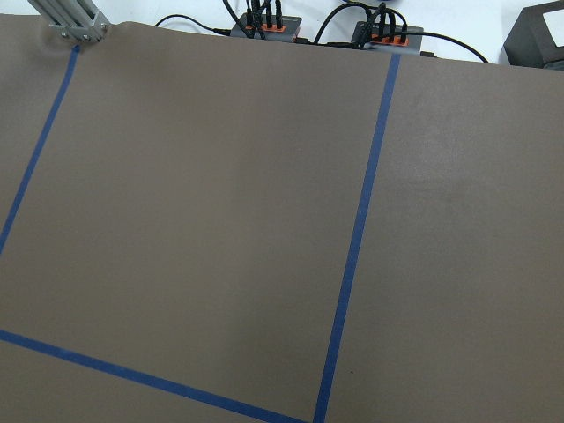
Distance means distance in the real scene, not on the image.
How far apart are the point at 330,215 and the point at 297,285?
7.9 centimetres

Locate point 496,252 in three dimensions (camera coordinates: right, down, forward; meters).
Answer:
(0.203, 0.040, 0.385)

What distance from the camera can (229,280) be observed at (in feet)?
1.368

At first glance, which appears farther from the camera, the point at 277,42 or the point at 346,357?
the point at 277,42

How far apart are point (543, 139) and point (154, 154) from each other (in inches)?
16.31

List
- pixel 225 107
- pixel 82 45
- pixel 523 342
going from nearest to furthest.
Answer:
pixel 523 342, pixel 225 107, pixel 82 45

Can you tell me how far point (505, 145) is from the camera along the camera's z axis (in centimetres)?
41.1

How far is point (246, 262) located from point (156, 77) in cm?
25.8

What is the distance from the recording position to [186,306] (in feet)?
1.366

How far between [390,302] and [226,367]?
0.170 meters

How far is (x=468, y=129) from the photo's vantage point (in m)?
0.422

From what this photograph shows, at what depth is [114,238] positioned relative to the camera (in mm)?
449

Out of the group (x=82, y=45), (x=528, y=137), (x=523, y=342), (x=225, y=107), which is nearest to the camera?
(x=523, y=342)

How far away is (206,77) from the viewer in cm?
48.8

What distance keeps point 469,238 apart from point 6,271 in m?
0.498

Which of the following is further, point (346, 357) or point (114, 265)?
point (114, 265)

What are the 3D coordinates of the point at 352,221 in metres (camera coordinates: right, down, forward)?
(0.071, 0.012, 0.414)

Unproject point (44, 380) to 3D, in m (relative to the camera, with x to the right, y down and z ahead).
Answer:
(-0.245, 0.176, 0.417)

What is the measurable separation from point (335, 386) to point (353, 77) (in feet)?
1.063

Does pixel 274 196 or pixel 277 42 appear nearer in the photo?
pixel 274 196

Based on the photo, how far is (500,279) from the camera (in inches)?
14.87

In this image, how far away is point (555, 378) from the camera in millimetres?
349

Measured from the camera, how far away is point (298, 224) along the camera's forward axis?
1.384 feet
